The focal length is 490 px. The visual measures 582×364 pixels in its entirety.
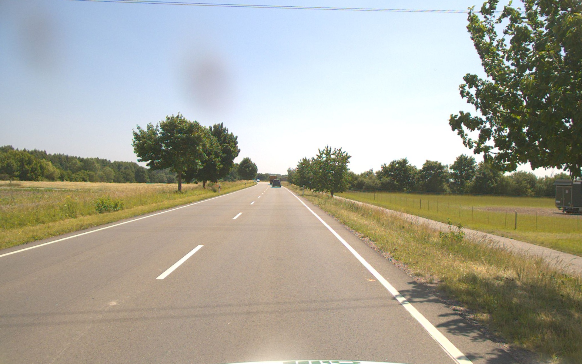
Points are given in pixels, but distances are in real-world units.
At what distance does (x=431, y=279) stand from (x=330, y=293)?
2.01m

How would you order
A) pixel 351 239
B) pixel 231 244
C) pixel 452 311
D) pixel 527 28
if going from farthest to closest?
pixel 351 239
pixel 231 244
pixel 527 28
pixel 452 311

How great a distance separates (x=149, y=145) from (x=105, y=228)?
27862 mm

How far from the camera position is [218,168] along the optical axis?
57.8 metres

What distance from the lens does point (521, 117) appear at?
310 inches

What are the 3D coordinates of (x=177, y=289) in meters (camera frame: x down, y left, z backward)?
(1.47, 1.65, -6.87)

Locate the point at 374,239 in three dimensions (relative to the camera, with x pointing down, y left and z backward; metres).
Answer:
(1.55, -2.12, -13.14)

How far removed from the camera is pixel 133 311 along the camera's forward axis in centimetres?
568

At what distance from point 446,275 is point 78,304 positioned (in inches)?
223

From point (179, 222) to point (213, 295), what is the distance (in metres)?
11.7

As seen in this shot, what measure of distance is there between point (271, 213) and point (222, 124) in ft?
180

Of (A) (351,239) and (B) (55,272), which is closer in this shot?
(B) (55,272)

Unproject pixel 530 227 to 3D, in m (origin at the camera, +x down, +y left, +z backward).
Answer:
(2.76, -13.98, -29.07)

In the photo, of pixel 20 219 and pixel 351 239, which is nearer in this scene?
pixel 351 239

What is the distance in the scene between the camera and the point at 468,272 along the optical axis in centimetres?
843

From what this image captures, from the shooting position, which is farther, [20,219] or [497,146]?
[20,219]

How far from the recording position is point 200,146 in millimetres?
43575

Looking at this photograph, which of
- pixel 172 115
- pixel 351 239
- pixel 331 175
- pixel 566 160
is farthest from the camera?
pixel 331 175

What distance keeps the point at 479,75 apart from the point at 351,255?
13.9 feet

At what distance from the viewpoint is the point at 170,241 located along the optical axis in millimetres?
12083

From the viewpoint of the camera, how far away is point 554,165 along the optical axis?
7.94 metres

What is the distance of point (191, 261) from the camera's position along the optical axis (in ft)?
30.6

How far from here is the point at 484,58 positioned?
27.6 ft
